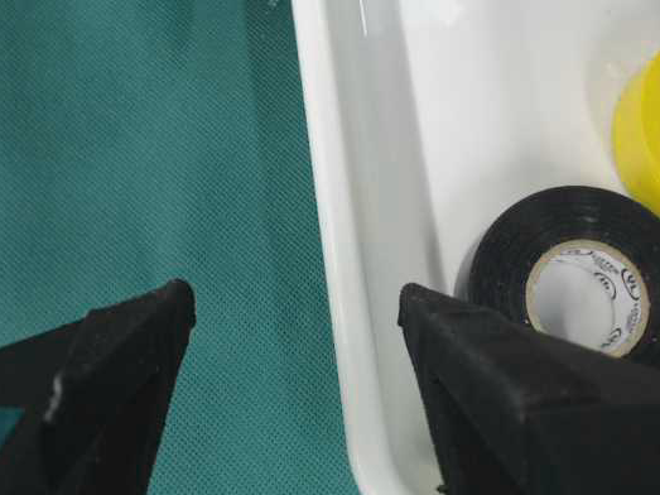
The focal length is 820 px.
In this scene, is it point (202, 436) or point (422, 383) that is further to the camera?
point (202, 436)

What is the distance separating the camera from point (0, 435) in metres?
0.080

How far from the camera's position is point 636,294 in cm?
24.4

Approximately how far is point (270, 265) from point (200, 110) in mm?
57

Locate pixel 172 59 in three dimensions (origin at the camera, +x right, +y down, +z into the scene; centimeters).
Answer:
(-5.2, -6.2, 27.1)

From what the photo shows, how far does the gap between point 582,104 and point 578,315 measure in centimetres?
7.4

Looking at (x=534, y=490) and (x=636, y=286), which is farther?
(x=636, y=286)

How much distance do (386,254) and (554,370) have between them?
0.153 meters

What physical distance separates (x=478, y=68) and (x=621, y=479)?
217 mm

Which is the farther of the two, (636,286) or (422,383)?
(636,286)

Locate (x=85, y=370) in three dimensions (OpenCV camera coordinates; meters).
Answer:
(-0.030, 0.015, 0.098)

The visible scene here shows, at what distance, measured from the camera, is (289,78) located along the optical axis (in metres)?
0.272

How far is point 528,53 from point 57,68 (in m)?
0.157

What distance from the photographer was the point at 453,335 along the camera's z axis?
0.389 feet

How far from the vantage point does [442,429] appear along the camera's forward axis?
0.129 metres

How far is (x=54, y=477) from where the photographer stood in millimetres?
86

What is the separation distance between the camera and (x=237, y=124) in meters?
0.267

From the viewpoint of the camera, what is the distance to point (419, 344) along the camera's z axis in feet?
0.453

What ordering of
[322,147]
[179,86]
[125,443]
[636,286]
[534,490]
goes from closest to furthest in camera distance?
[534,490] < [125,443] < [322,147] < [636,286] < [179,86]

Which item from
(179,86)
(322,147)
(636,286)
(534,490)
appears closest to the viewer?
(534,490)

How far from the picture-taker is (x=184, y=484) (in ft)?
0.772

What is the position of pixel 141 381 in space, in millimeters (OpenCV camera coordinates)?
(-28, 20, 120)

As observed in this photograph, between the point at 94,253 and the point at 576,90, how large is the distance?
16.8 centimetres
